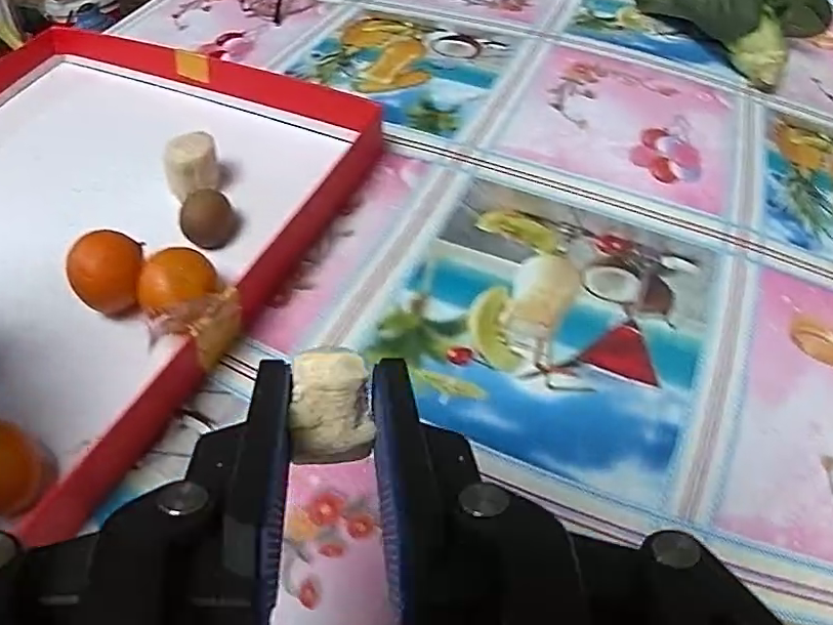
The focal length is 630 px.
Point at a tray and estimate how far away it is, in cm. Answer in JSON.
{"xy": [45, 150], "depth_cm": 33.5}
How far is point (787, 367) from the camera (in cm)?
19.3
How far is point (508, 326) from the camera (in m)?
0.230
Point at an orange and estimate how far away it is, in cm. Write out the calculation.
Position in the image: (102, 264)
Edges: (96, 310), (109, 230)
Span in pixels = √((109 − 96)² + (310 − 230)²) = 81 px
Actual span ≈ 3.1 cm
Distance = focal length × actual span / span in pixels = 630 × 3.1 / 81 = 24.1 cm
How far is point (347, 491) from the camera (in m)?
0.191
